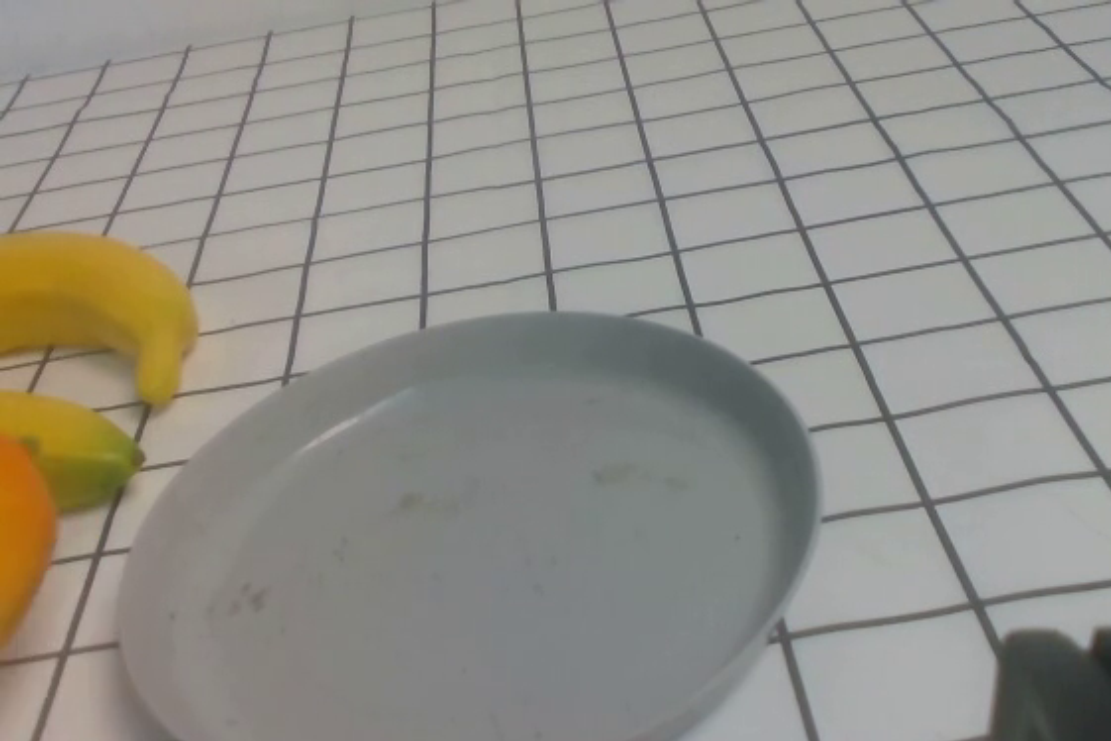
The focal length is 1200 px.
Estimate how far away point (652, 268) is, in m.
0.447
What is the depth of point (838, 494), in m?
0.340
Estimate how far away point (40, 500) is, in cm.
33.8
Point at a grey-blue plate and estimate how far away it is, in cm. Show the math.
Location: (478, 557)
Edges: (142, 699), (806, 434)
Size in the image = √((806 - 142)² + (699 - 434)²) = 715 px
Real size ≈ 18.7 cm
Distance from the camera = focal length · real size / size in the image = 1200 · 18.7 / 715 = 31.4 cm
